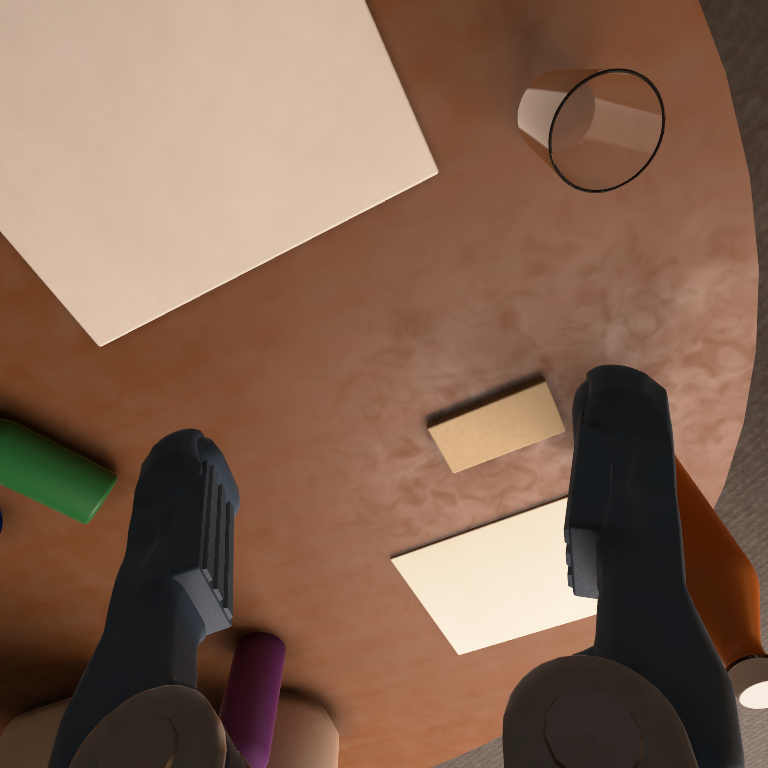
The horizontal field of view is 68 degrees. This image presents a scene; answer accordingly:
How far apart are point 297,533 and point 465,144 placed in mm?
470

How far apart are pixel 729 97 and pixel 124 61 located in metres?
0.46

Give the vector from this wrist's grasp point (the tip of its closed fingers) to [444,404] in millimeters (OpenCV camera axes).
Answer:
(61, 10, 469)

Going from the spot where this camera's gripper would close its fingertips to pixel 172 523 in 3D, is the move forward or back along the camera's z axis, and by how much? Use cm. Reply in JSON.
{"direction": "back", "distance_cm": 2.1}

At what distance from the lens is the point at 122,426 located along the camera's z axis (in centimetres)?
60.6

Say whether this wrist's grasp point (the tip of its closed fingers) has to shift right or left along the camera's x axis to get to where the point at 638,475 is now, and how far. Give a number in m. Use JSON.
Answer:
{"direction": "right", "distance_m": 0.037}

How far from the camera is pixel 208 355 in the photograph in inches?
22.11

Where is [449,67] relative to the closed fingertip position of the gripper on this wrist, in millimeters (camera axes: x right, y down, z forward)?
(48, -253, 311)

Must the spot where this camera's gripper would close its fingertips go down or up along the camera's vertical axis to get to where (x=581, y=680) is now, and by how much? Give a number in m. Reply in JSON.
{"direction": "down", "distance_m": 0.020}

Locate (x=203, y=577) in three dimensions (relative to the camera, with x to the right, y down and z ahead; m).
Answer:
(-0.029, 0.031, 0.092)

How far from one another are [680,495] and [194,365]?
462 mm

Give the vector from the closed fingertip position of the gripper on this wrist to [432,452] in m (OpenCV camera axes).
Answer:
(0.051, 0.063, 0.502)

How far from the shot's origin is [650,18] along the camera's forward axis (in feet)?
1.37

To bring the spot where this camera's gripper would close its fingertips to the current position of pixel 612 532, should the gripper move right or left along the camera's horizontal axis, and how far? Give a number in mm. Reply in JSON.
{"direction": "right", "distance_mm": 29}

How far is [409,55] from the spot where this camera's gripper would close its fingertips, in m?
0.40

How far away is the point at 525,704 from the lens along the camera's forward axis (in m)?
0.06

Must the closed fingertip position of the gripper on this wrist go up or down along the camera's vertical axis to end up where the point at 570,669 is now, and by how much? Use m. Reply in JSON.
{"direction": "down", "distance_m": 0.020}

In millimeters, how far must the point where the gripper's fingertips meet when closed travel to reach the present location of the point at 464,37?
408

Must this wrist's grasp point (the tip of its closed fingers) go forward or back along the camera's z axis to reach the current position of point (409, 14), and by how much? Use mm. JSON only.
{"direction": "forward", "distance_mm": 293}

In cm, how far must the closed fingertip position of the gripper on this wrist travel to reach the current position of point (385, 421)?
48.1
